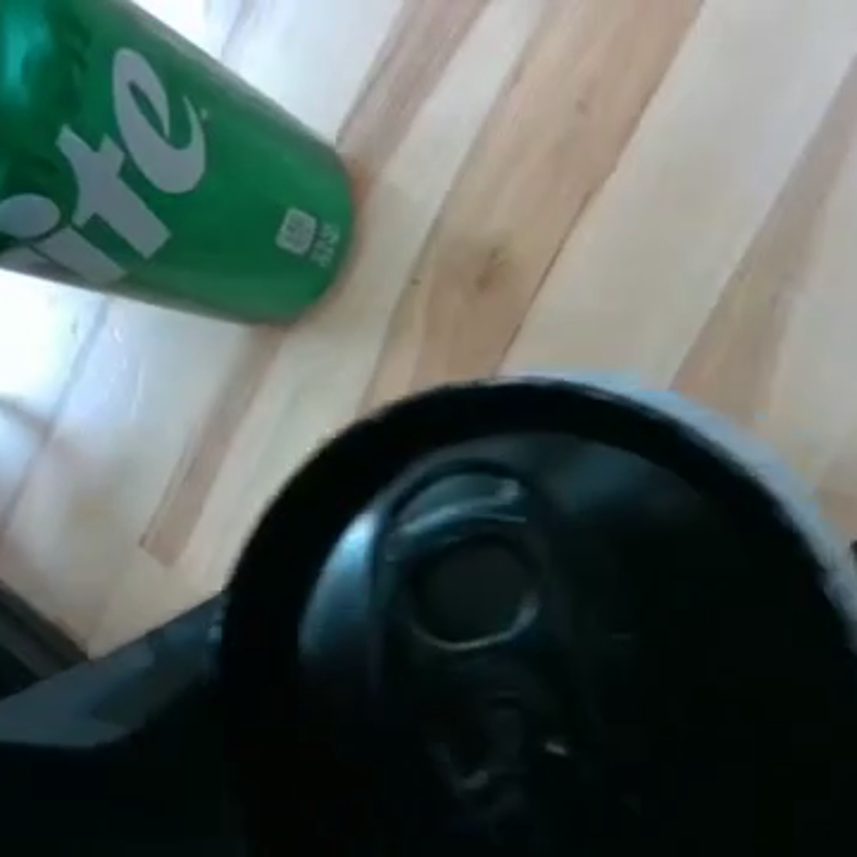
how far is the green can at 98,165 in front of gripper along the direction its pointing

60 millimeters more.

How far to the side of the end effector does the green can at 98,165 lie?

94 millimeters to the left to line up with the green can at 98,165.

